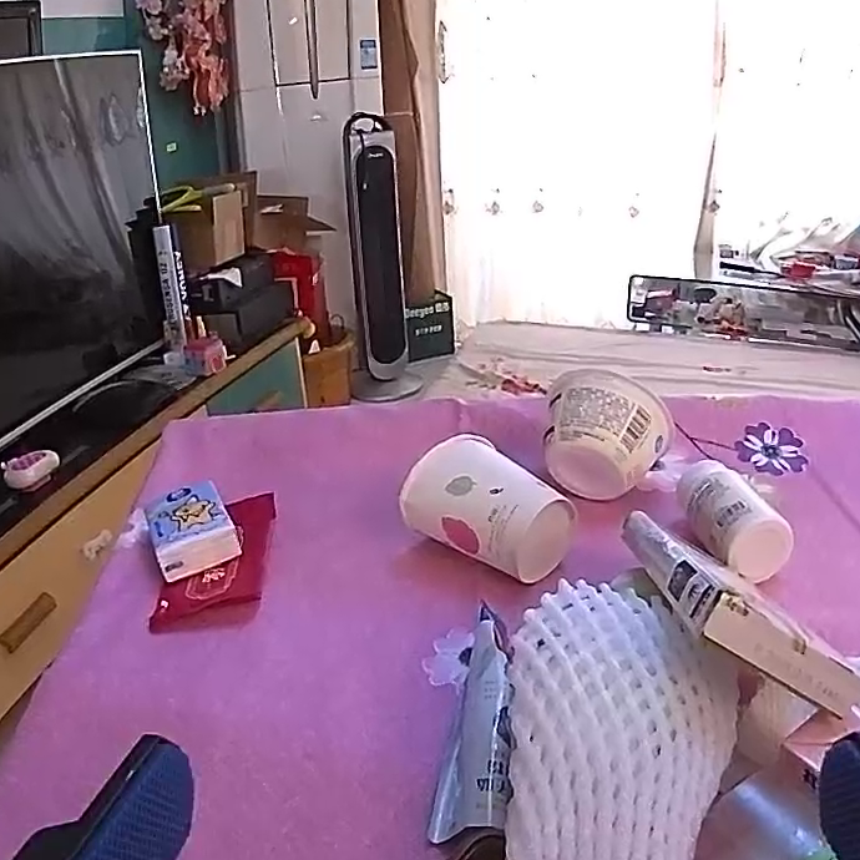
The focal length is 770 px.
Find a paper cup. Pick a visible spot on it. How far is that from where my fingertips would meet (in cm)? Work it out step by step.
Where the fingertips would meet: pixel (494, 735), depth ≈ 13.1 cm
Paper cup: pixel (470, 497), depth ≈ 44.9 cm
Ahead = object depth - fingertip depth = 44.9 - 13.1 = 31.8 cm
Right of the fingertips ≈ -1.5 cm
Down from the fingertips ≈ -5.7 cm
Straight-line distance = √(ahead² + right² + down²) = √(31.8² + (-1.5)² + (-5.7)²) = 32.3 cm
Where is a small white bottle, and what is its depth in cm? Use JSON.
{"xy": [733, 520], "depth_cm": 43.5}
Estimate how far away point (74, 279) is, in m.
1.637
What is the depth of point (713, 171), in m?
2.639
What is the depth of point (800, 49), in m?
2.276
